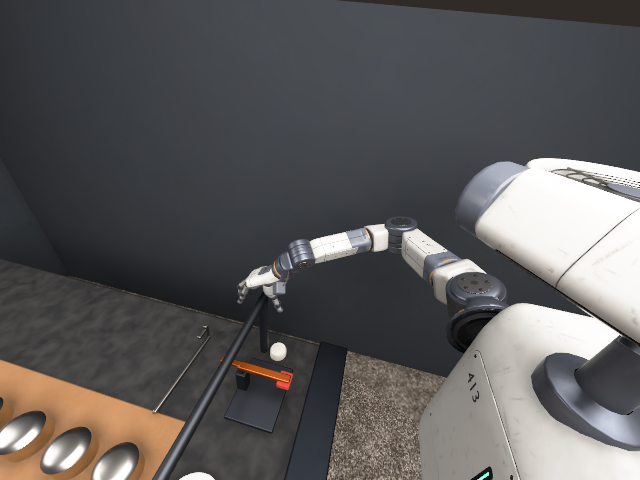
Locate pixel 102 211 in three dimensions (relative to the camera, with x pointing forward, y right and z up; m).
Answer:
(1.529, -1.286, 0.168)

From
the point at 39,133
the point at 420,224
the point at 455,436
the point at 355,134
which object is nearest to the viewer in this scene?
the point at 455,436

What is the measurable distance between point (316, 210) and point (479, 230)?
99.5 centimetres

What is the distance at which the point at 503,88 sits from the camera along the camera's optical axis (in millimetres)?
816

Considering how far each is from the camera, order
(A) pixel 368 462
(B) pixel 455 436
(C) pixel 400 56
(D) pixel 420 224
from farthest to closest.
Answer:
(A) pixel 368 462, (D) pixel 420 224, (C) pixel 400 56, (B) pixel 455 436

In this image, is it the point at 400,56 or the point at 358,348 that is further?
the point at 358,348

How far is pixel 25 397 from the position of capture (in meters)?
0.70

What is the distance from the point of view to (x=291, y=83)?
3.098ft

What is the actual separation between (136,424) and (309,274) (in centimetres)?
90.4

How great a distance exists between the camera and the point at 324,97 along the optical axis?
944 millimetres

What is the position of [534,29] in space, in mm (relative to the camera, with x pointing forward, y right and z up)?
(732, 607, 596)

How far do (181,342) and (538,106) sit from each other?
1401 millimetres

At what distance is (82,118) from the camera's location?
48.15 inches

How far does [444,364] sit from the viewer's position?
1.56 meters

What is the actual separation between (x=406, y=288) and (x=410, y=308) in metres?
0.14

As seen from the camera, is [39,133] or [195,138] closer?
[195,138]

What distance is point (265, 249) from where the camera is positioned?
1.40 metres

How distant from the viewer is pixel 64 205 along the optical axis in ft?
5.17

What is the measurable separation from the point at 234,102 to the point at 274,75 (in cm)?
19.9

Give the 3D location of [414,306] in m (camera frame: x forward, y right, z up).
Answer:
(1.371, 0.501, -0.352)

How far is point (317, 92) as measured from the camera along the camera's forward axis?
3.085 ft

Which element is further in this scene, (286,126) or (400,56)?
(286,126)

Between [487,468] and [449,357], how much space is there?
4.818ft
